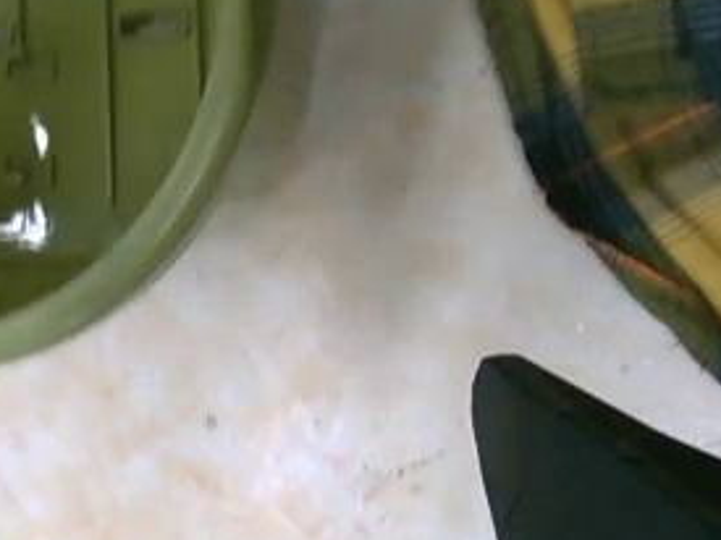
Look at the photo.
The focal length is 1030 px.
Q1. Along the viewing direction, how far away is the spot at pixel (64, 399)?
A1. About 37 centimetres.

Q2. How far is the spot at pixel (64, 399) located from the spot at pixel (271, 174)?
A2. About 12 centimetres.

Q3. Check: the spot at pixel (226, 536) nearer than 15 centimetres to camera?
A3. No.

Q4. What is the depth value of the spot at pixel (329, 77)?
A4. About 35 centimetres.

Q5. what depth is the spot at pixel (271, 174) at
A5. About 36 centimetres.

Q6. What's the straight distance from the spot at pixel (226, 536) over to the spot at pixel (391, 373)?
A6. About 8 centimetres.

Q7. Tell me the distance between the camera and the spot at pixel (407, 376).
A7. About 36 centimetres.

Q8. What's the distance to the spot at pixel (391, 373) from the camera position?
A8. About 36 centimetres.

